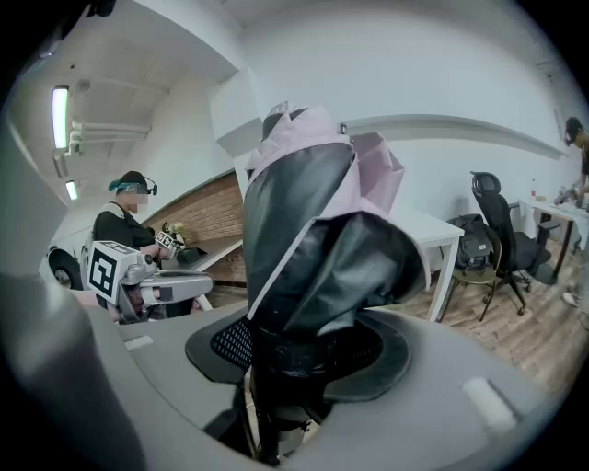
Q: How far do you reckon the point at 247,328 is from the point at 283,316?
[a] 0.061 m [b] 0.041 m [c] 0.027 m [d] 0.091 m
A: [c] 0.027 m
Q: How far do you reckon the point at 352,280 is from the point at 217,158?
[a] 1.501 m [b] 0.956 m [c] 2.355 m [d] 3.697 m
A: [a] 1.501 m
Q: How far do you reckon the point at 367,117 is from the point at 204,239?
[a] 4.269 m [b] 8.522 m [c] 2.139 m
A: [c] 2.139 m
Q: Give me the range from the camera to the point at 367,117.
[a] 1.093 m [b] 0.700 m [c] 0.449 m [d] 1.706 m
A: [b] 0.700 m
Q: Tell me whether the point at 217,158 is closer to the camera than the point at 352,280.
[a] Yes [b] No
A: [b] No
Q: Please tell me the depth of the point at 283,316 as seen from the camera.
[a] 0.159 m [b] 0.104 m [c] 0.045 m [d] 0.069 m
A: [d] 0.069 m
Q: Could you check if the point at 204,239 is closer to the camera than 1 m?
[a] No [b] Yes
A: [a] No
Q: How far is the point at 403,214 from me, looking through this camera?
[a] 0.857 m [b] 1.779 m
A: [a] 0.857 m
